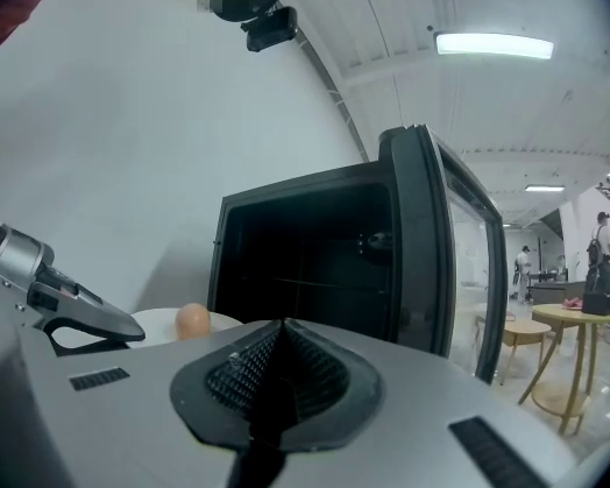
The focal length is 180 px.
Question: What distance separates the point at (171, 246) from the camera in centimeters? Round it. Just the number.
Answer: 45

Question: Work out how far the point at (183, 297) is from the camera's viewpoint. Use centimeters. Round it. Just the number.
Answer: 47

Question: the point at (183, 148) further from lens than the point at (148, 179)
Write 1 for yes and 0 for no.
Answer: 1

